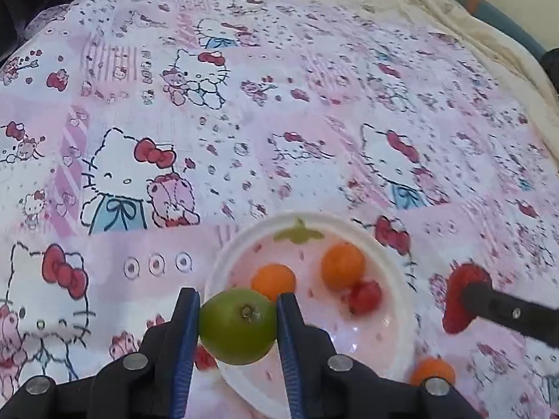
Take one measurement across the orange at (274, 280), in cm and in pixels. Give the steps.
True span ≈ 3.3 cm
Edge pixels: (258, 270), (292, 292)
Apparent span = √((292 − 258)² + (292 − 270)²) = 40 px
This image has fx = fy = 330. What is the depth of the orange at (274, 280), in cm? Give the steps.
Depth = focal length × true span ÷ apparent span = 330 × 3.3 ÷ 40 = 27.2 cm
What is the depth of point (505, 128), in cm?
52.7
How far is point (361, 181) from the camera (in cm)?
35.3
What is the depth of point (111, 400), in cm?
6.2
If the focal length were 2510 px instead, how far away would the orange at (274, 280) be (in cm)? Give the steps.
Depth = focal length × true span ÷ apparent span = 2510 × 3.3 ÷ 40 = 207.1 cm
